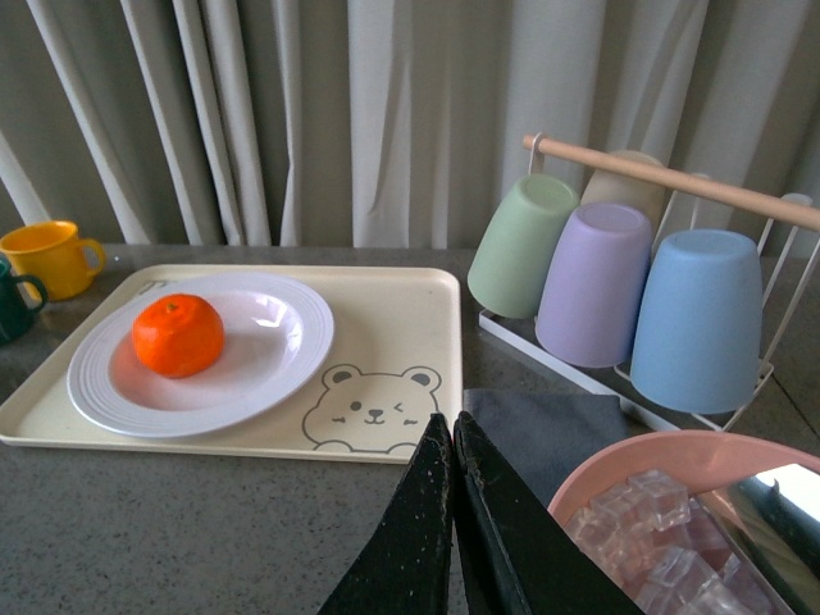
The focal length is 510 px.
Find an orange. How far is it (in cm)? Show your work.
Pixel: (177, 333)
Opposite edges: (137, 356), (218, 315)
Size in pixels = √((218 − 137)² + (356 − 315)²) = 91 px
Actual size ≈ 7.3 cm
Depth = focal length × actual size ÷ size in pixels = 510 × 7.3 ÷ 91 = 40.9 cm
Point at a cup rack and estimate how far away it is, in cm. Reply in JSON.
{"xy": [792, 210], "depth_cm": 32.1}
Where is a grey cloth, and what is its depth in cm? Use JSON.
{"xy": [545, 432], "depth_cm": 37.3}
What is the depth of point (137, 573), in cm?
30.8
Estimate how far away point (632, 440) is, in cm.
26.4
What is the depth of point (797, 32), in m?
0.475
